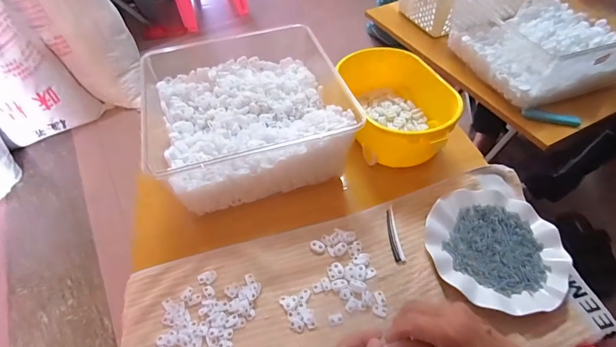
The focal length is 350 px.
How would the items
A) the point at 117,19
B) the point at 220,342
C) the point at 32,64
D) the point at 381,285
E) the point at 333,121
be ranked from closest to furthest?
the point at 220,342 → the point at 381,285 → the point at 333,121 → the point at 32,64 → the point at 117,19

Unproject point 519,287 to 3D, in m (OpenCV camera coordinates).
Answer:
(0.278, 0.150, 0.453)

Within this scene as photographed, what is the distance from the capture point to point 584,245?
1.043m

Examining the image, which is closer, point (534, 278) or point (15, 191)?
point (534, 278)

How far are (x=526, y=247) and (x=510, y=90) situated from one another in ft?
1.133

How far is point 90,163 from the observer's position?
130.6cm

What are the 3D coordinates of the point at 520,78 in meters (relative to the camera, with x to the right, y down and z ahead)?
(0.416, -0.186, 0.676)

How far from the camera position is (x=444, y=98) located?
585 millimetres

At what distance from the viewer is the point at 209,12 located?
2433mm

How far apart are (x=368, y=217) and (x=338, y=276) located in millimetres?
103

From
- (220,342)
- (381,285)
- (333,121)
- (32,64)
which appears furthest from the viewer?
(32,64)

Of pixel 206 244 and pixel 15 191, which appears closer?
pixel 206 244

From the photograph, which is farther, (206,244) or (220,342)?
(206,244)

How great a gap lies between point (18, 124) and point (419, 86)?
4.696 ft

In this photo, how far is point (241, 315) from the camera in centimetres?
44.5

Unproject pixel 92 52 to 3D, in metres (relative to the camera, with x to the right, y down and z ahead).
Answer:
(-0.845, -0.473, 1.355)

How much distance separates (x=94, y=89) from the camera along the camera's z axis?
1.434m

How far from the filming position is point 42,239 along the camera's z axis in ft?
3.583

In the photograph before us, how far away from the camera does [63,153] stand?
4.355ft

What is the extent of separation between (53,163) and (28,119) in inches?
7.21

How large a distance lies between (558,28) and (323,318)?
77.9cm

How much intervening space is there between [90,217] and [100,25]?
767mm

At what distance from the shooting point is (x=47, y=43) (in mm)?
1283
